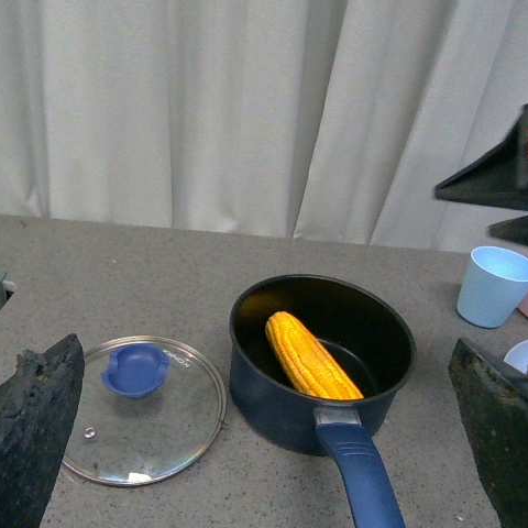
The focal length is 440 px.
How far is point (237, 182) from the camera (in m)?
0.666
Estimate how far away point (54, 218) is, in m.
0.726
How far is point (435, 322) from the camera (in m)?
0.567
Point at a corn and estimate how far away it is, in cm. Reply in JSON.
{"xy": [312, 371], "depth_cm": 39.0}
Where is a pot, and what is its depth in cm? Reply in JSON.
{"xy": [366, 336], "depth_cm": 46.6}
